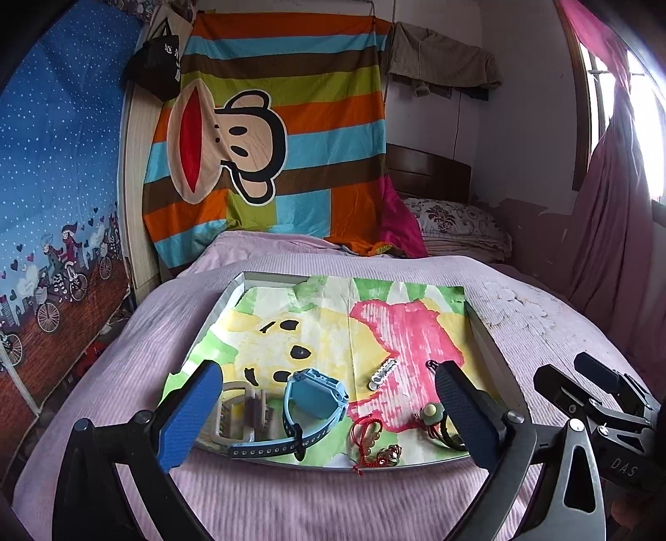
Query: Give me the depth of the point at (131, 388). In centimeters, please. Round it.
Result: 18 cm.
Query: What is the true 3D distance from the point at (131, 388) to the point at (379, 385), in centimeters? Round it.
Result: 26 cm.
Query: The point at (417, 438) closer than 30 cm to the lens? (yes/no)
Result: Yes.
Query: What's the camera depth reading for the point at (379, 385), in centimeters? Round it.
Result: 25 cm.
